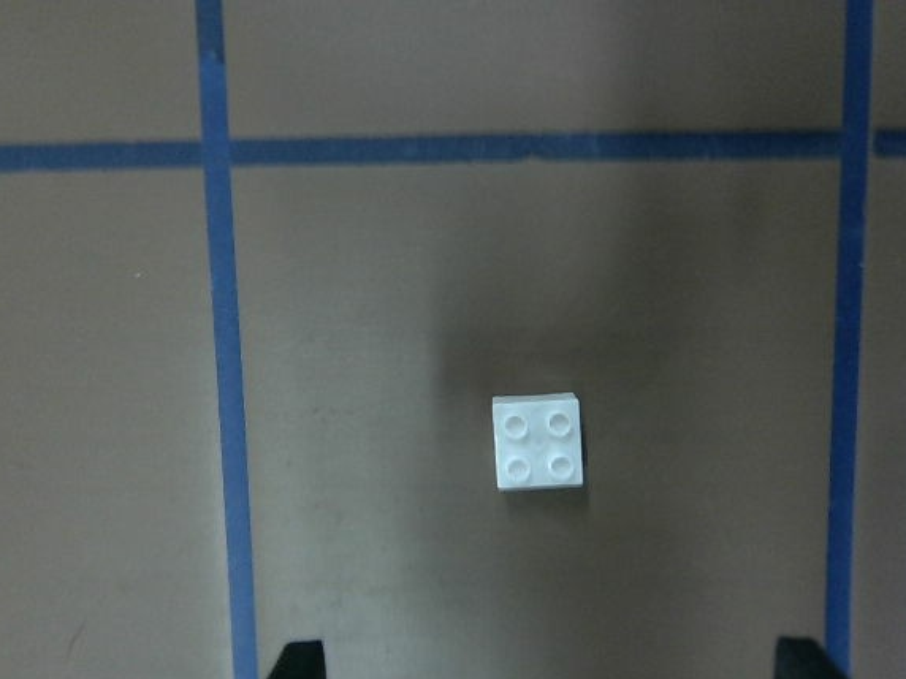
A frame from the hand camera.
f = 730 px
1. fingertips to the block near (x=536, y=428), forward component along the gripper's pointing direction only (millimetres)?
104
